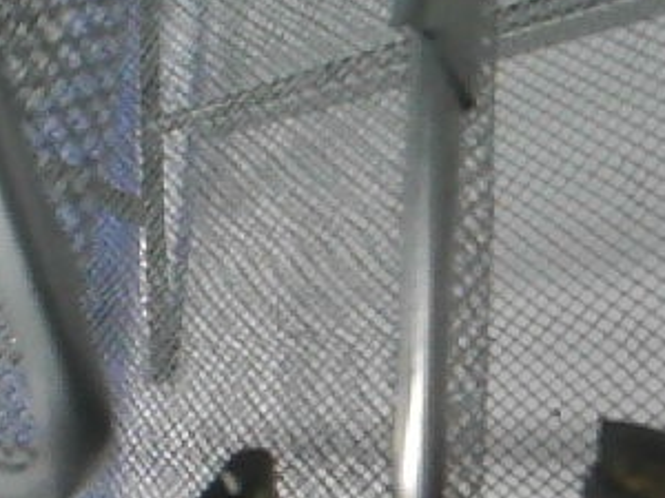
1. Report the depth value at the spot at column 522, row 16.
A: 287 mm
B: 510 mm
A
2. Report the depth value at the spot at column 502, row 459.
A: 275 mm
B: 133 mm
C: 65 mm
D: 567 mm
A
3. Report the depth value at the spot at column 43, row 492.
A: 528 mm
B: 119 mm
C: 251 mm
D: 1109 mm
B
